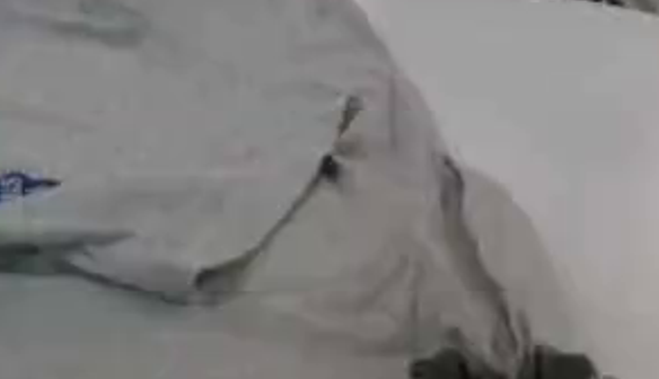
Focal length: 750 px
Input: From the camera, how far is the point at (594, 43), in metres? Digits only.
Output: 0.616
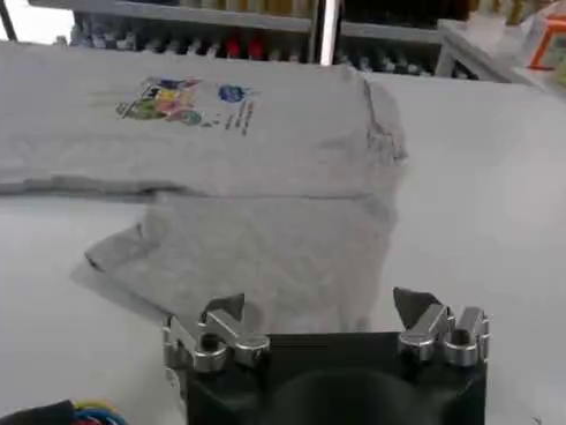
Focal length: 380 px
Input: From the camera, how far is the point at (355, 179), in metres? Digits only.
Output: 0.358
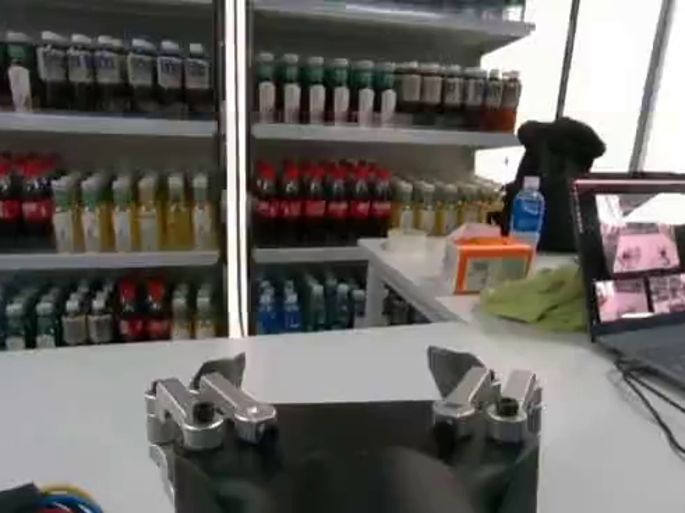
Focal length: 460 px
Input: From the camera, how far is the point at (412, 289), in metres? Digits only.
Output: 0.920
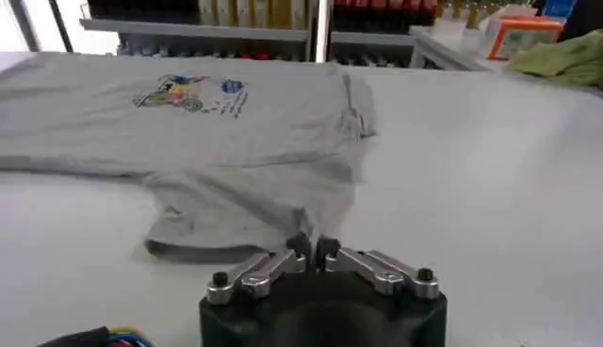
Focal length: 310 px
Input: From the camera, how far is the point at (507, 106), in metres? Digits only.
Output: 0.501
